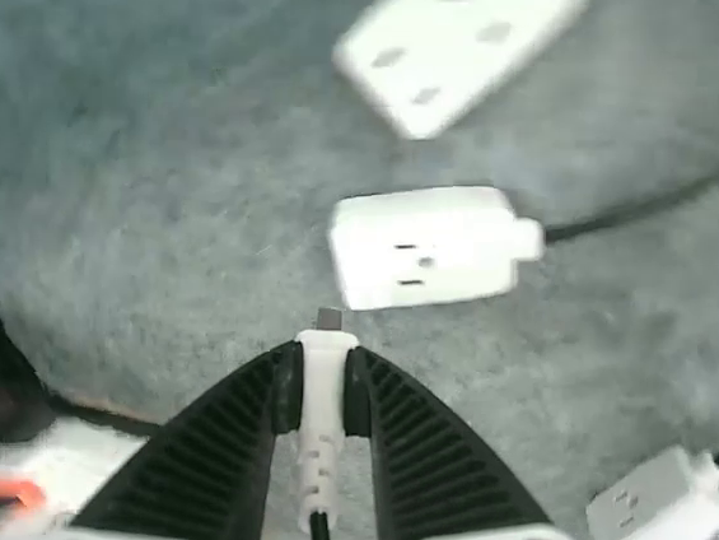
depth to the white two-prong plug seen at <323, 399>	5.1 inches
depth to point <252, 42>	6.0 inches
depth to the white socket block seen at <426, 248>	6.2 inches
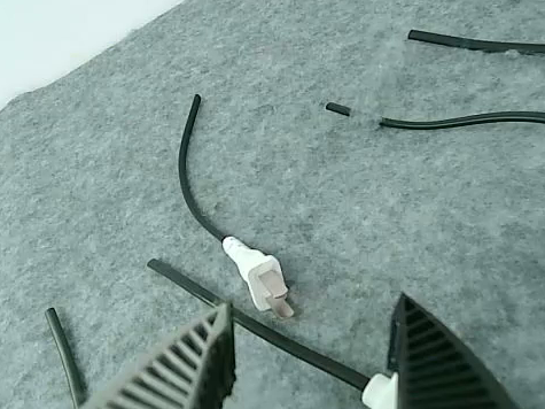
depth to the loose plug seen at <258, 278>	8.4 inches
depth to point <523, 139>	8.6 inches
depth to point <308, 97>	11.4 inches
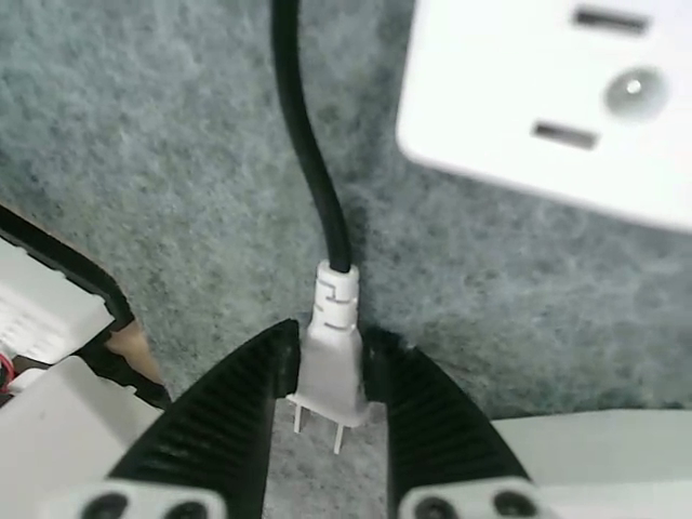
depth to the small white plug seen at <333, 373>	4.6 inches
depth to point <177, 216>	5.2 inches
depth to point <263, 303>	5.4 inches
